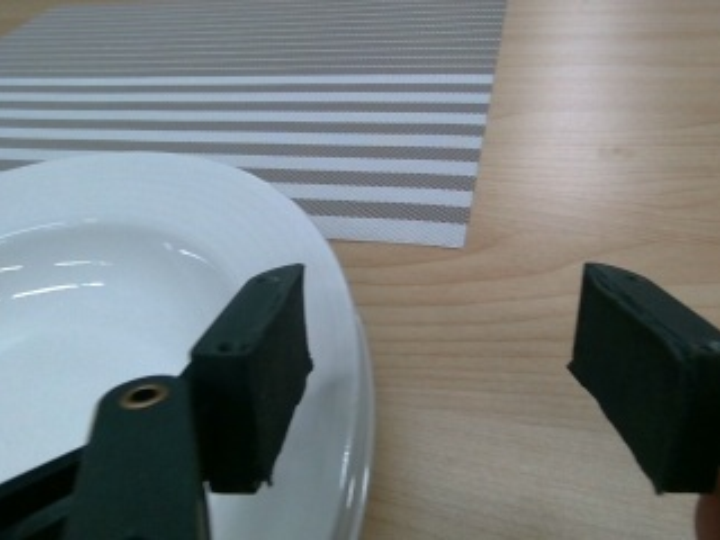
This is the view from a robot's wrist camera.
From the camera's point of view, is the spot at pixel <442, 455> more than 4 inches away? yes
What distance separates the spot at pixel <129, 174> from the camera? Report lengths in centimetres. Estimated at 18.4 centimetres.
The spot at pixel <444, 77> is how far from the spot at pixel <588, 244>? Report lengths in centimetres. Best guess: 16.0 centimetres.
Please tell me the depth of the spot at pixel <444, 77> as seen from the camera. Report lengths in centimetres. 30.2 centimetres or so.
